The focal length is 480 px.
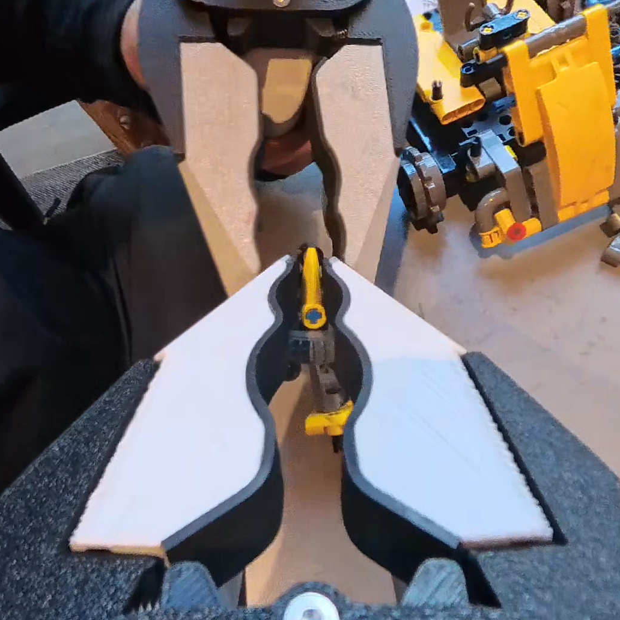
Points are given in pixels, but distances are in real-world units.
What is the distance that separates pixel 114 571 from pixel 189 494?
1.3 centimetres

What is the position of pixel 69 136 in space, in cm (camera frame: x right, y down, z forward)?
(-69.8, -50.3, 142.3)

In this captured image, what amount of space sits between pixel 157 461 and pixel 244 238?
0.301 feet

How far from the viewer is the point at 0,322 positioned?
29.3 cm

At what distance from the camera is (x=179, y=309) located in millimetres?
388

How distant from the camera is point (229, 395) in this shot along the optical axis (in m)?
0.09

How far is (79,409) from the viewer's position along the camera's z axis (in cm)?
32.5

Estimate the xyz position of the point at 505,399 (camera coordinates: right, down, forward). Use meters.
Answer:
(0.035, 0.016, 0.086)

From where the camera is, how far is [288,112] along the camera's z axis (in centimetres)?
19.3

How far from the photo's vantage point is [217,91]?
161 millimetres

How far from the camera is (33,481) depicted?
7.1 cm

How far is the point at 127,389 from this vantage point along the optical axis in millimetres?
88

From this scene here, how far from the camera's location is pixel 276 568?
8.26 inches

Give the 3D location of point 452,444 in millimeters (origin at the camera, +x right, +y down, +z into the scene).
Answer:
(23, 22, 77)
